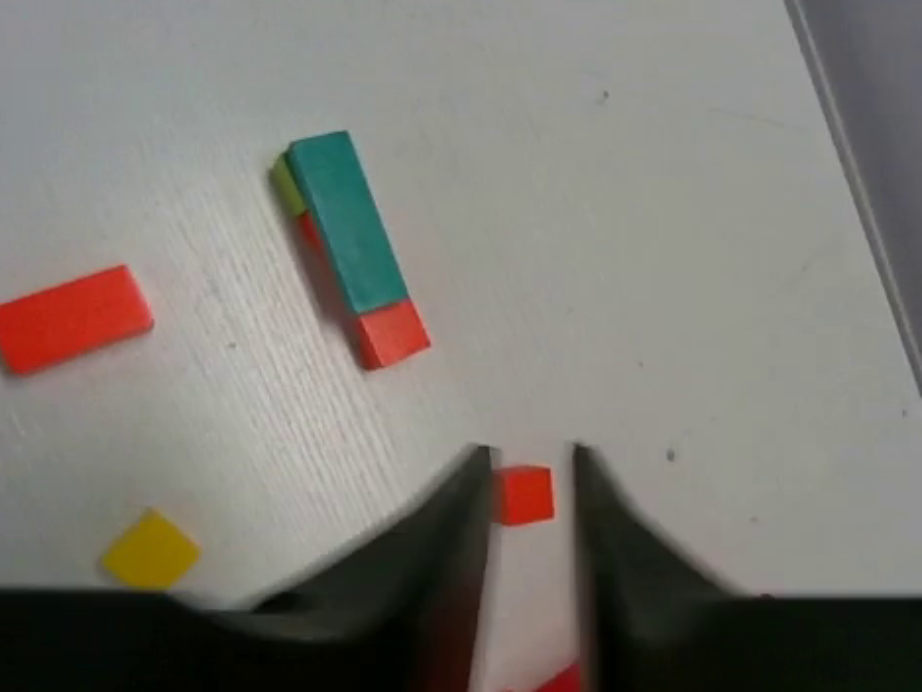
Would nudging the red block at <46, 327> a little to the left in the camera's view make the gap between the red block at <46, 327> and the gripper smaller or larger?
larger
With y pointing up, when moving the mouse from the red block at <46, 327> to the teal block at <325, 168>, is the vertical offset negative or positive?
positive
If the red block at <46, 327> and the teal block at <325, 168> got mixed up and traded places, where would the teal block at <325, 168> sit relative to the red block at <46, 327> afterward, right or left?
left
